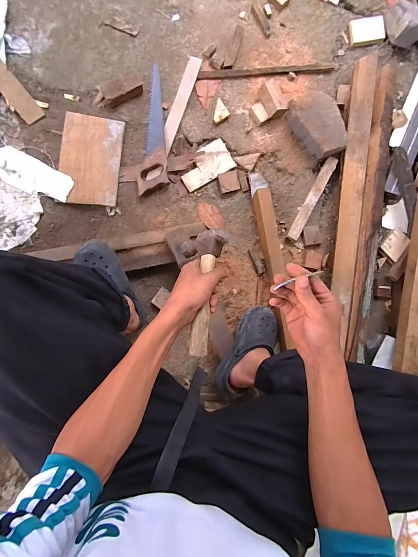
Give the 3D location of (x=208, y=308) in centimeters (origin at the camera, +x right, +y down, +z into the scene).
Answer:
(0.0, 4.9, 43.5)

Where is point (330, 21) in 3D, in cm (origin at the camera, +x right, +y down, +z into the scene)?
(41.9, -88.1, 92.4)

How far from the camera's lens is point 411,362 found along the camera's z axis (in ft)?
2.54

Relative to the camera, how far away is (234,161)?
0.87 meters

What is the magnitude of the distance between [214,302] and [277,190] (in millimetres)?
585

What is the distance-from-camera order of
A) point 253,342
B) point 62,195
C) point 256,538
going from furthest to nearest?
1. point 62,195
2. point 253,342
3. point 256,538

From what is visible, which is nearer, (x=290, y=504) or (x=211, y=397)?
(x=290, y=504)

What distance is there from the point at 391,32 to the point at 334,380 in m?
1.19

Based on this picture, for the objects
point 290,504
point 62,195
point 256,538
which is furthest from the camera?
point 62,195

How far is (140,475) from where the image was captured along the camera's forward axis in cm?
37.5

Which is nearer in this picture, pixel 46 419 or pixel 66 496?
pixel 66 496

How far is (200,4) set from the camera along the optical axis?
870 mm

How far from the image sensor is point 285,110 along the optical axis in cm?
86.4

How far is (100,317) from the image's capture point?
432mm

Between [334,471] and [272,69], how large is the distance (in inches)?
42.49

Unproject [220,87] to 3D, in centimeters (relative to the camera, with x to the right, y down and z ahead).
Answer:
(3.8, -61.3, 86.4)

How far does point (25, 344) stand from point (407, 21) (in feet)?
4.42

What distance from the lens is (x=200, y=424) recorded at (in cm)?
42.5

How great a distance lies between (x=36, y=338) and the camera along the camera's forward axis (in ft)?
1.07

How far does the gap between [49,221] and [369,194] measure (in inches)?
38.70

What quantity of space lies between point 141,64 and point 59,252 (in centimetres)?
63.6

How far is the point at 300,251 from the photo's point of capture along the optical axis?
85.6cm

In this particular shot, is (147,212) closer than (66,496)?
No
